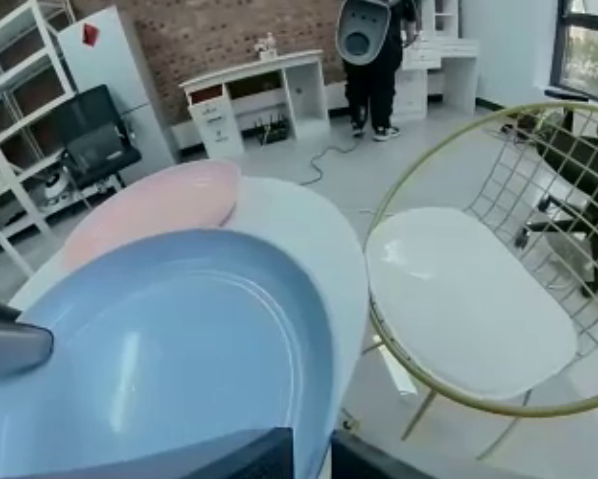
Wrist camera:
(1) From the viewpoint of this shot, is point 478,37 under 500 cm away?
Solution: yes
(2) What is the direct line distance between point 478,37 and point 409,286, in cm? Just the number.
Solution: 321.4
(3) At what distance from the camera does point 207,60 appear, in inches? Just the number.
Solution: 97.8
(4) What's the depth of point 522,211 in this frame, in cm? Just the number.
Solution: 127.4
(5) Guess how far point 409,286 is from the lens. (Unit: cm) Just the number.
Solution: 44.5
